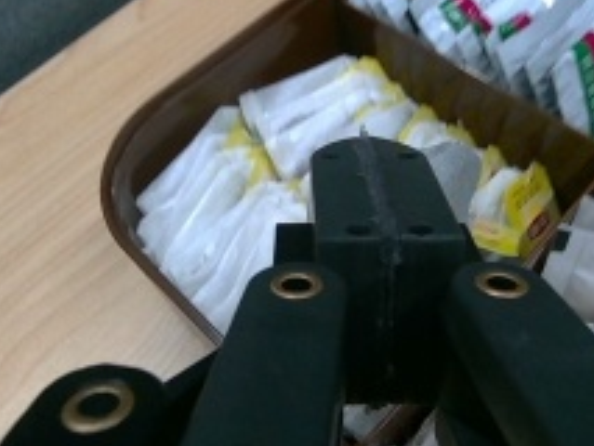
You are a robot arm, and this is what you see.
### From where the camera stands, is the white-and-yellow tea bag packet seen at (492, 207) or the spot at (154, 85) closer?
the white-and-yellow tea bag packet seen at (492, 207)

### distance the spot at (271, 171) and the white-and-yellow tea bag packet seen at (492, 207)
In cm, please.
~8.1 cm

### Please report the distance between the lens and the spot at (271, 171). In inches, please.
~8.9 in

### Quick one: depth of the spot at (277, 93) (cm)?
~23.5 cm

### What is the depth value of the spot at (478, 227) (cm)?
~19.2 cm

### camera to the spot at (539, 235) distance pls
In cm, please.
~20.5 cm

